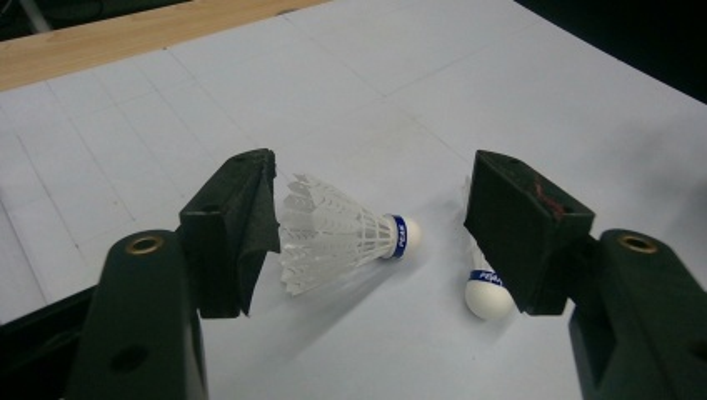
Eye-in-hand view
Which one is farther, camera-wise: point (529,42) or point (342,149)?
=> Point (529,42).
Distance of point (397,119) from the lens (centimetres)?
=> About 29.7 cm.
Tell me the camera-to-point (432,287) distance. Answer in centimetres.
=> About 21.1 cm.
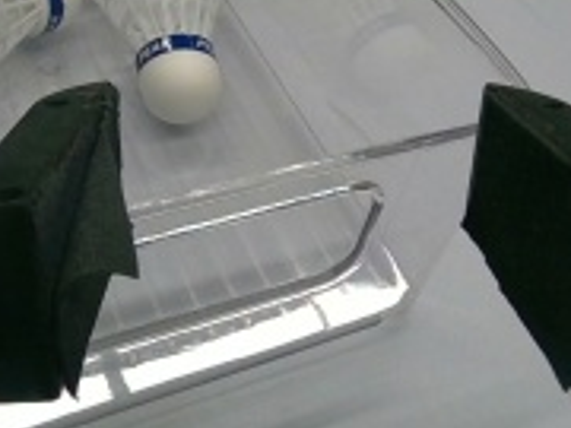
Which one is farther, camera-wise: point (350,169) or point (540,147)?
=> Point (350,169).
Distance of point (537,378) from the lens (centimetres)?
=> About 19.1 cm.
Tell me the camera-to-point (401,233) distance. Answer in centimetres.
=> About 15.6 cm.
